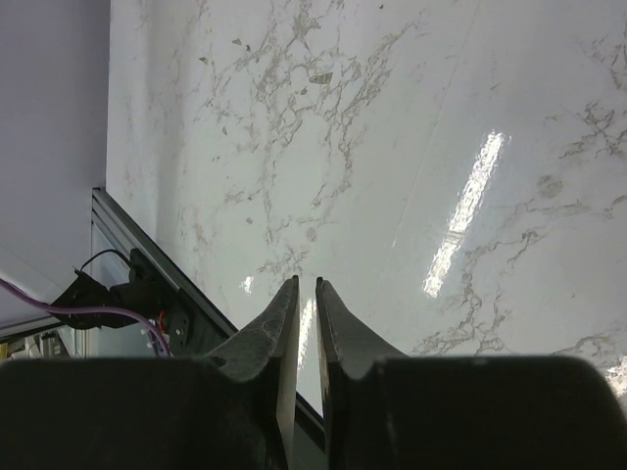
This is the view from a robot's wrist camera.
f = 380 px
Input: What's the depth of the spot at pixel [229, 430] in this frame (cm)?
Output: Approximately 5.1 cm.
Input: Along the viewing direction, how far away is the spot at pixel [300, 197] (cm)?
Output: Approximately 35.6 cm.
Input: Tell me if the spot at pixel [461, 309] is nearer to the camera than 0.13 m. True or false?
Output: False.
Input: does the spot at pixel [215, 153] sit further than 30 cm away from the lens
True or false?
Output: True.
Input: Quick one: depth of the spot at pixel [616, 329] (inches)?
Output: Approximately 8.0 in.
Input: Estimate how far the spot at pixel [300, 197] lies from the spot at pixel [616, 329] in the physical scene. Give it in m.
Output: Approximately 0.247 m.
